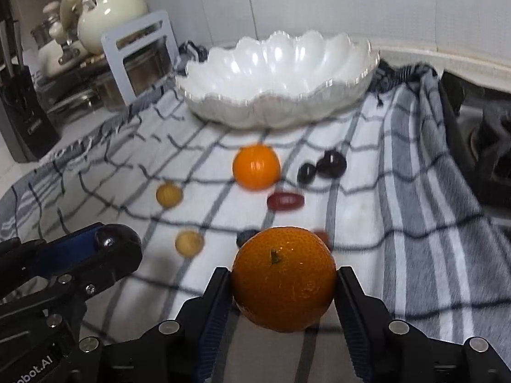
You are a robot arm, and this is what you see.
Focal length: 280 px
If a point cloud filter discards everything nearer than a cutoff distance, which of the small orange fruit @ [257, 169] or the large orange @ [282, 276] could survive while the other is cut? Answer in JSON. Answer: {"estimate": "the small orange fruit"}
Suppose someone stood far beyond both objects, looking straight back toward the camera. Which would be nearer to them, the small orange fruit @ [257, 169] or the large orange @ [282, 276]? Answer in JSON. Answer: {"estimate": "the small orange fruit"}
